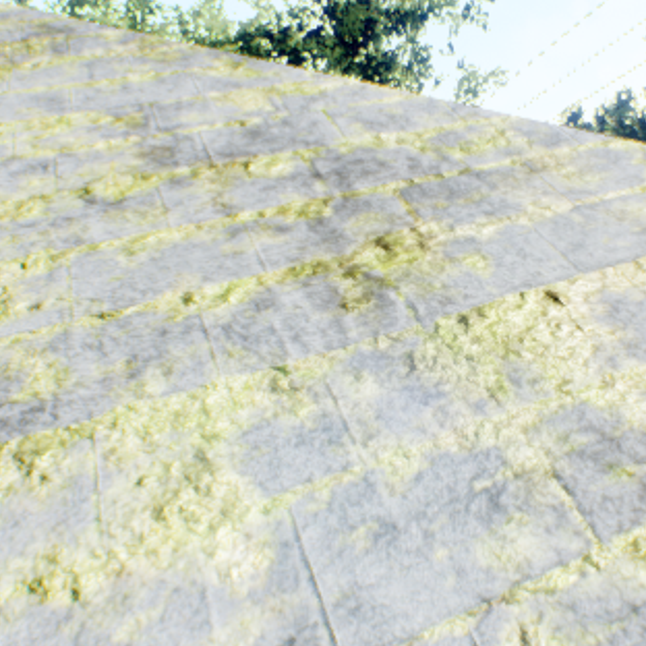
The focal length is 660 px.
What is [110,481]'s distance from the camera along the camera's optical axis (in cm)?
142

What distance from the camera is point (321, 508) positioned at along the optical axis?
1300mm

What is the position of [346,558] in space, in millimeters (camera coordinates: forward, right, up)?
(1213, 52, -418)

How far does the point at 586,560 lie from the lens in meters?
1.14

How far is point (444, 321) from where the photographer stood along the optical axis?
1.67 m

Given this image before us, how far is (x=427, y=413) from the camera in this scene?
1.45 m

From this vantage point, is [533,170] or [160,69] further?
[160,69]

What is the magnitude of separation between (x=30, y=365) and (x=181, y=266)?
46 centimetres

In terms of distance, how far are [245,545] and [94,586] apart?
0.25m

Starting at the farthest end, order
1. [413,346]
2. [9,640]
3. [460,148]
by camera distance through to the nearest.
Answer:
[460,148]
[413,346]
[9,640]

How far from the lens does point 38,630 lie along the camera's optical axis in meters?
1.20

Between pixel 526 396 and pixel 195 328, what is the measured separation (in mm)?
837

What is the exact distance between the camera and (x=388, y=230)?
2.02m

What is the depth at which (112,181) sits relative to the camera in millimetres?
2389

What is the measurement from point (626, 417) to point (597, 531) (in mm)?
305

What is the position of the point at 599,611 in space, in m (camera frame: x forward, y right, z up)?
(1.06, 0.47, -0.49)

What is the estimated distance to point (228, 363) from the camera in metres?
1.64

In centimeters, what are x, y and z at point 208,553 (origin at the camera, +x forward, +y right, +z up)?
(126, -19, -41)

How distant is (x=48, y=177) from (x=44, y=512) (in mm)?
1411

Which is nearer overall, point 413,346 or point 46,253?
point 413,346

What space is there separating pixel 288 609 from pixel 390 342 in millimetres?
678

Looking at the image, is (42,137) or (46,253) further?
(42,137)

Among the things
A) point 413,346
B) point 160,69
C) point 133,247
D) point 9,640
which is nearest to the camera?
point 9,640
